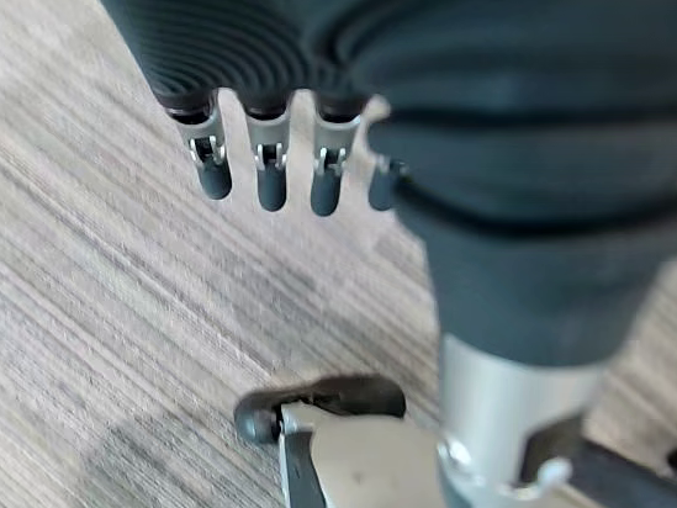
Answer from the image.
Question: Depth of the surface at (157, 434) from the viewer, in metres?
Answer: About 0.455 metres

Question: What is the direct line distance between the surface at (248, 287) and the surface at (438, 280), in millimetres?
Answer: About 447 millimetres

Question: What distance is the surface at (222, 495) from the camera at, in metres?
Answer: About 0.448 metres

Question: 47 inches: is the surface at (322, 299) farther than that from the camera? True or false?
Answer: False

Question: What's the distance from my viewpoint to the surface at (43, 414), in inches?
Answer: About 17.5 inches

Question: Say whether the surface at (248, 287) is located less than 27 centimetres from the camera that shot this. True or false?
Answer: False

